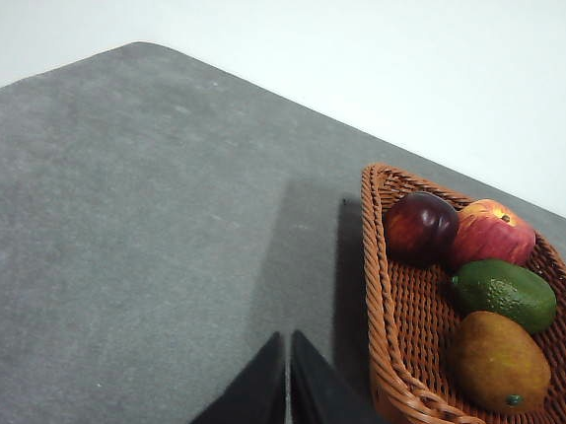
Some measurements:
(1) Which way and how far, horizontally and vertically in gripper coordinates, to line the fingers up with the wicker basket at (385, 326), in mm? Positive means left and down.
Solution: (-50, 57)
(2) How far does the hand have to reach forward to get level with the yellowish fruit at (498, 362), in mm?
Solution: 120
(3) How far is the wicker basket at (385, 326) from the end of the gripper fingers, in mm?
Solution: 126
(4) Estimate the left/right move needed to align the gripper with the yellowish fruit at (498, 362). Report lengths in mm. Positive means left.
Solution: -124
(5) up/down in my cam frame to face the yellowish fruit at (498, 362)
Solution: down
